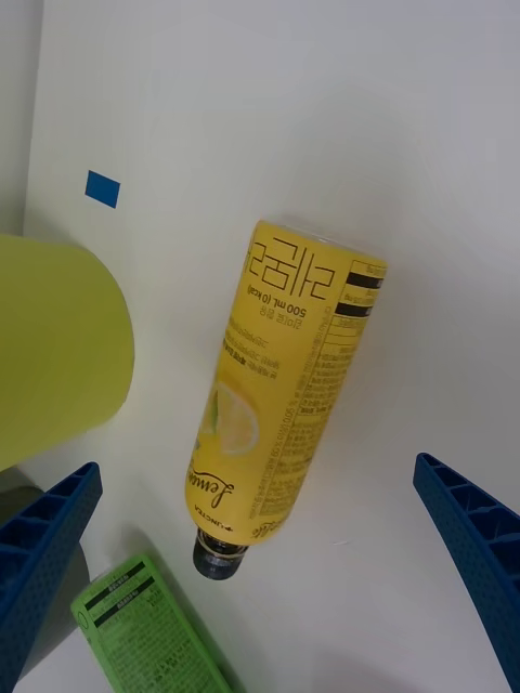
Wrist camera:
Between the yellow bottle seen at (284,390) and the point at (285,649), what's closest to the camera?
yellow bottle seen at (284,390)
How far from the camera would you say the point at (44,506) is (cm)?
12.4
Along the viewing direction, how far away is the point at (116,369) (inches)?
12.4
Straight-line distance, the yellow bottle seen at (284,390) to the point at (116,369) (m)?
0.171
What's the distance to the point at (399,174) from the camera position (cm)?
20.7
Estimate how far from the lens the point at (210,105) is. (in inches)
10.3
